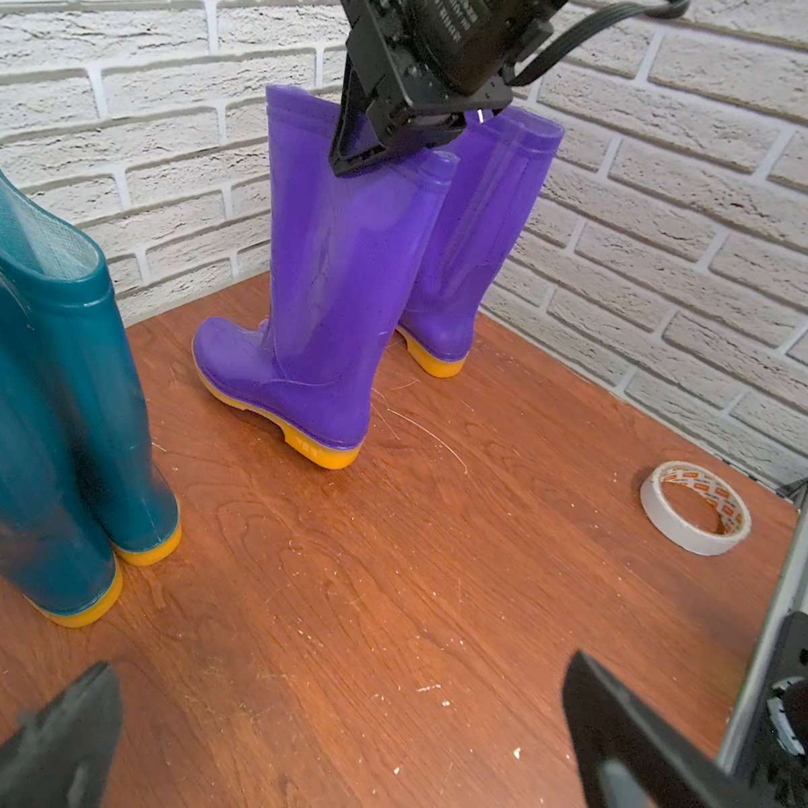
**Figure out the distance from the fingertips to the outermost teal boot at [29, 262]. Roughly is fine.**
22 cm

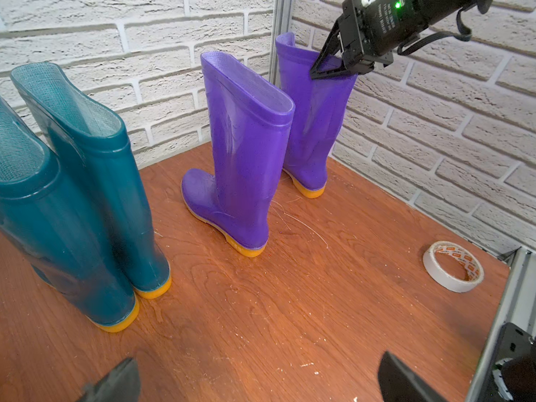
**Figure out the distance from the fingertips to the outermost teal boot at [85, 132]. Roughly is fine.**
21 cm

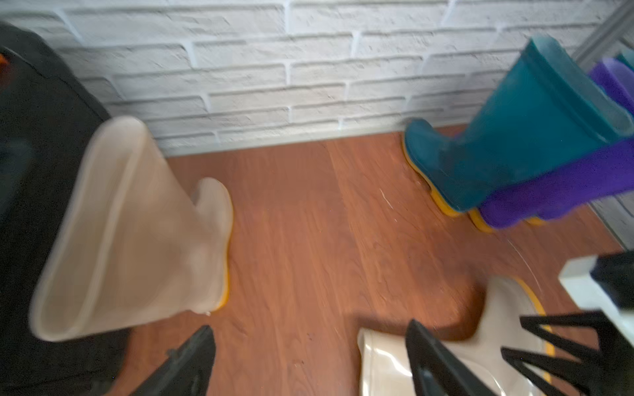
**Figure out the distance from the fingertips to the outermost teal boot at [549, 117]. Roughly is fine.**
43 cm

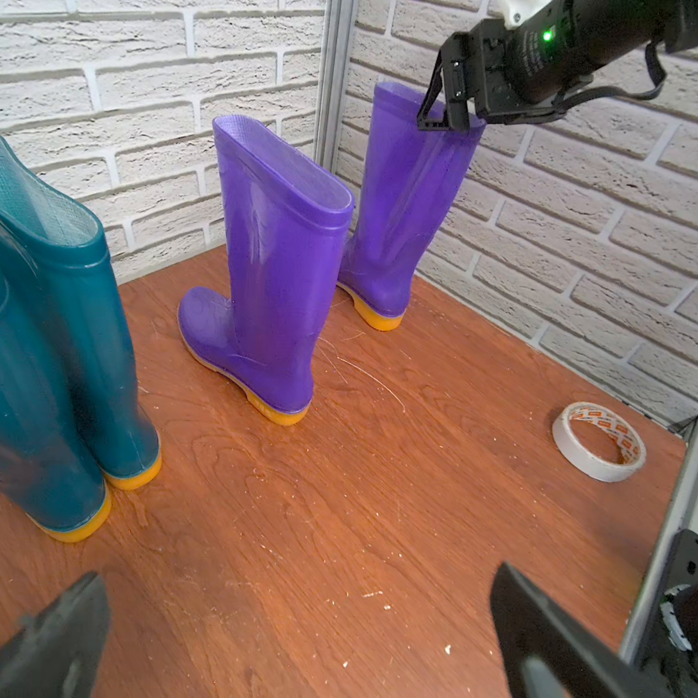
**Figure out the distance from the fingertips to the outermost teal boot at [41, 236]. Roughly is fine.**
22 cm

